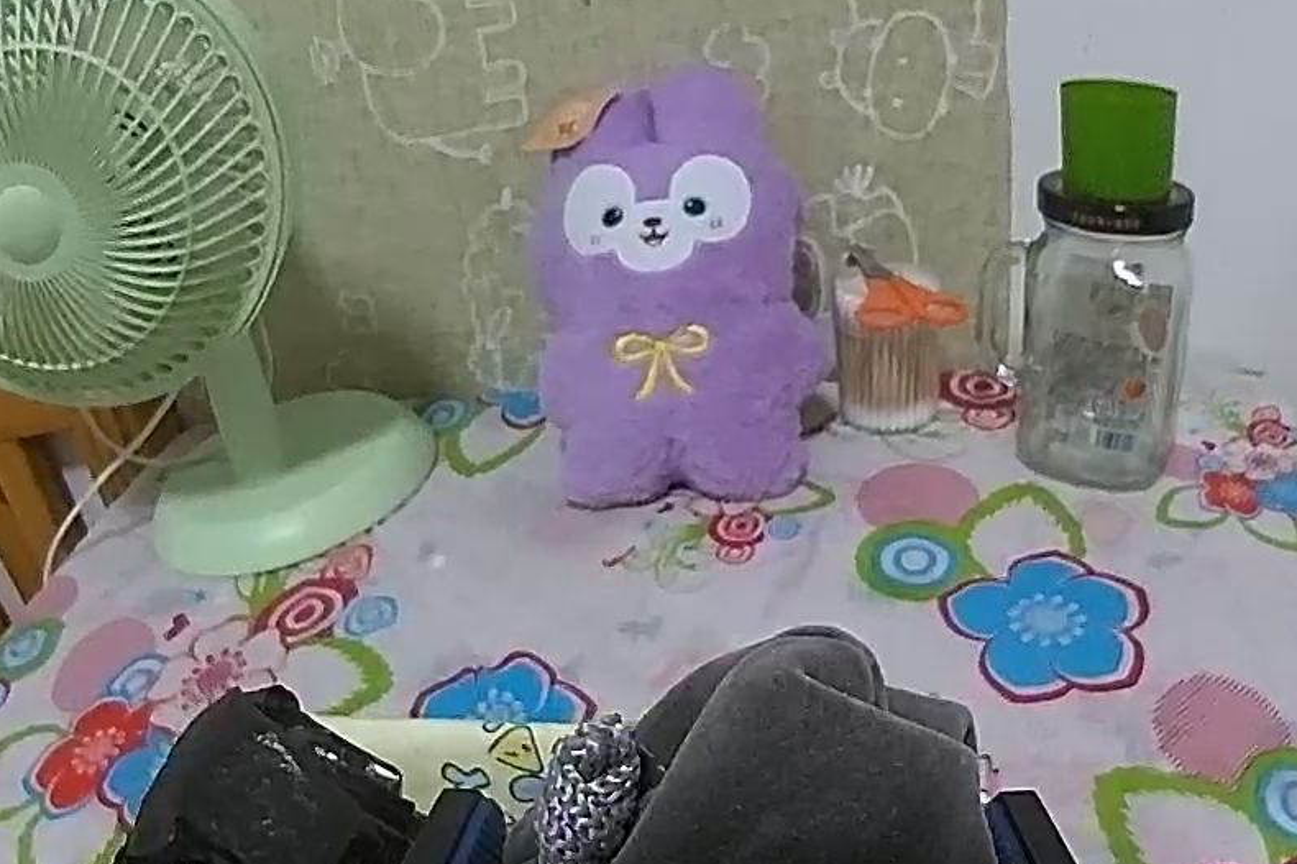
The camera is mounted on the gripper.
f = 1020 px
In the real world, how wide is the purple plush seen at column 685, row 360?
About 12.2 centimetres
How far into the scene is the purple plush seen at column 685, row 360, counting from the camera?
About 45.8 centimetres
